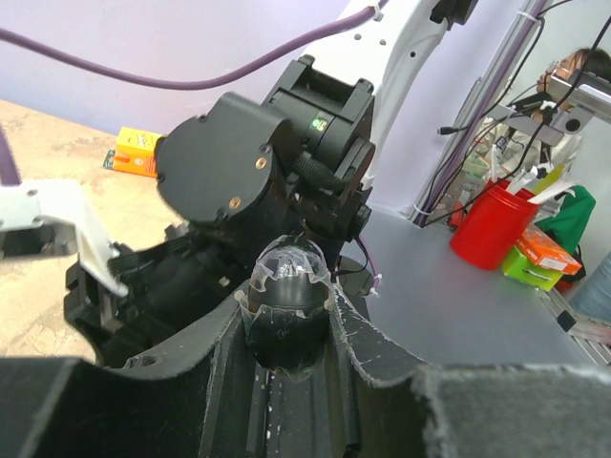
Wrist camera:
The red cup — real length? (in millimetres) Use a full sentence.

Tip to tip, the red cup measures about 152 millimeters.

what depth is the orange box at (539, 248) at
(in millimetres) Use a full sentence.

The orange box at (539, 248) has a depth from the camera of 704 millimeters.

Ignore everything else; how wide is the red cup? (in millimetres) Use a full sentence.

Edge to edge, the red cup spans 101 millimeters.

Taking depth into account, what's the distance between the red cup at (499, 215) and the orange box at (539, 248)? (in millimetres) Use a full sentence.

The actual distance between the red cup at (499, 215) and the orange box at (539, 248) is close to 114 millimeters.

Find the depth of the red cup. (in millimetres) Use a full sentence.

Looking through the camera, the red cup is about 676 millimeters away.

